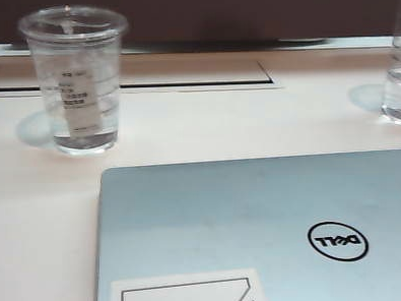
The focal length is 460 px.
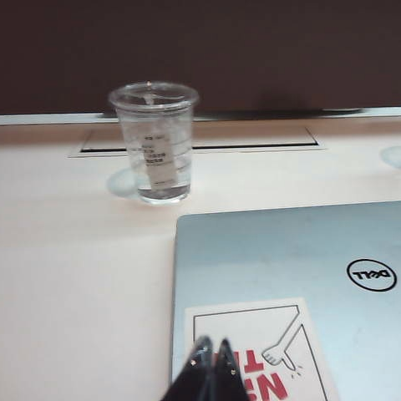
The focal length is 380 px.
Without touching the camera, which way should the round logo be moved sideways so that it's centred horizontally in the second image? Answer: left
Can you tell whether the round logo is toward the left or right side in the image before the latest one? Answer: right
